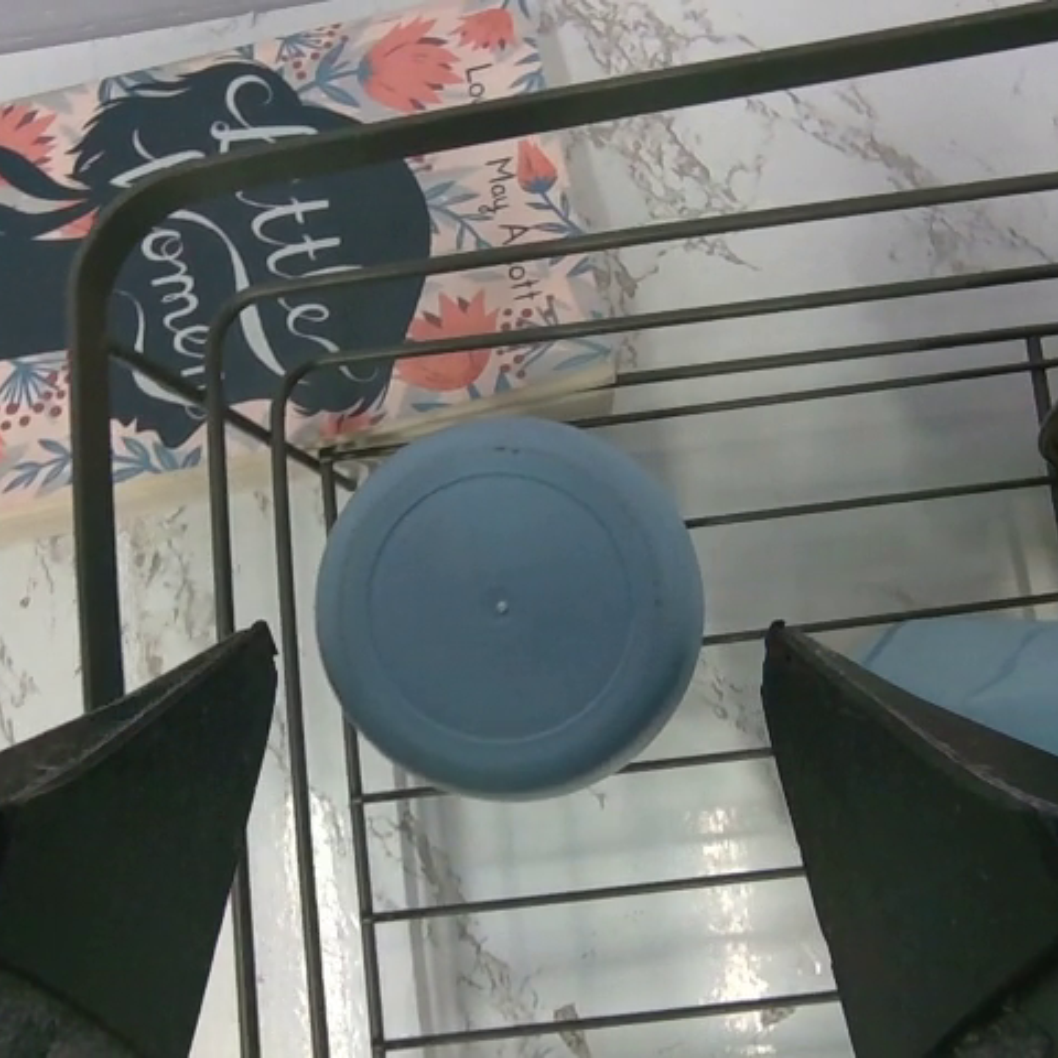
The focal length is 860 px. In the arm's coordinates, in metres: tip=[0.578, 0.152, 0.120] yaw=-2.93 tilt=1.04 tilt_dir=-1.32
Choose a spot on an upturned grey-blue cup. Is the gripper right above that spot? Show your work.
Upturned grey-blue cup: at (508, 607)
Going straight down, the gripper lands at: (516, 651)
Error right in the image ≈ 0.001 m
Error up in the image ≈ 0.005 m
Image right, in the arm's axes = (cos(yaw), sin(yaw)) = (cos(-2.93), sin(-2.93)) = (-0.978, -0.210)
Image up, in the arm's axes = (-sin(yaw), cos(yaw)) = (0.210, -0.978)
Move = error right × image right + error up × image up = 0.001 × (-0.978, -0.210) + 0.005 × (0.210, -0.978) = (0.000, -0.005) m
Goal = tip + move = (0.578, 0.152) + (0.000, -0.005) = (0.578, 0.147) m
Length of the move = √(0.000² + (-0.005)²) = 0.005 m
Lined up (within 0.02 m)? 0.005 < 0.02, so yes
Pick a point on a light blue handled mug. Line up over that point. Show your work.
Light blue handled mug: at (1052, 686)
Going straight down, the gripper lands at: (516, 651)
Error right in the image ≈ 0.084 m
Error up in the image ≈ -0.007 m
Image right, in the arm's axes = (cos(yaw), sin(yaw)) = (cos(-2.93), sin(-2.93)) = (-0.978, -0.210)
Image up, in the arm's axes = (-sin(yaw), cos(yaw)) = (0.210, -0.978)
Move = error right × image right + error up × image up = 0.084 × (-0.978, -0.210) + (-0.007) × (0.210, -0.978) = (-0.084, -0.011) m
Goal = tip + move = (0.578, 0.152) + (-0.084, -0.011) = (0.494, 0.141) m
Length of the move = √((-0.084)² + (-0.011)²) = 0.085 m
Lined up to begin with (within 0.02 m)? 0.085 ≥ 0.02, so no
